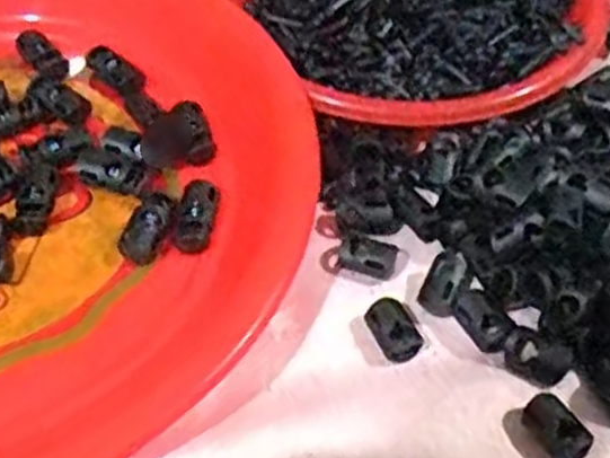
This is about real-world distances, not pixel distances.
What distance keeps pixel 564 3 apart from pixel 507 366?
0.164m

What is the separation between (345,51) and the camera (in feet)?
1.143

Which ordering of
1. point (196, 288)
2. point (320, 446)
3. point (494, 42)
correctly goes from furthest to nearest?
1. point (494, 42)
2. point (196, 288)
3. point (320, 446)

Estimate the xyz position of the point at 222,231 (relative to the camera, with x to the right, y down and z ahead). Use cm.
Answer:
(-2.9, 0.1, 30.2)

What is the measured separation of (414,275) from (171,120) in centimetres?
10.8

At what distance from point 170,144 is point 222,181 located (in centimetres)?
2.6

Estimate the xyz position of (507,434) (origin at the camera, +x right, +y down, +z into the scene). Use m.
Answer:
(0.060, 0.061, 0.258)

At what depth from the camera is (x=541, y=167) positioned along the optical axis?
300 millimetres

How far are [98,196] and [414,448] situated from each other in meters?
0.143

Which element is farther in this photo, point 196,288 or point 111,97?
point 111,97

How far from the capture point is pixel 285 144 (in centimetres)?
30.7

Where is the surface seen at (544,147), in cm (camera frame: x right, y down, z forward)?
(8.4, -2.9, 30.9)

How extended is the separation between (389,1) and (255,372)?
16.5 cm

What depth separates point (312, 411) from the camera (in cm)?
26.6

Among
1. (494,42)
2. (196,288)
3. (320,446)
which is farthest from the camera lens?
(494,42)

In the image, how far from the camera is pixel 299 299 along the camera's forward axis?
0.966ft

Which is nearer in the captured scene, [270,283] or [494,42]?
[270,283]

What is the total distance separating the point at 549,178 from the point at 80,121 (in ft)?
0.568

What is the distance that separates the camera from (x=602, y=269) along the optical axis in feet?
0.892

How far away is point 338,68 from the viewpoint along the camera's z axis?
1.135 ft

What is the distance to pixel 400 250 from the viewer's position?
1.003 ft

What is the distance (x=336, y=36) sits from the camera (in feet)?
1.159

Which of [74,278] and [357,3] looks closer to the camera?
[74,278]
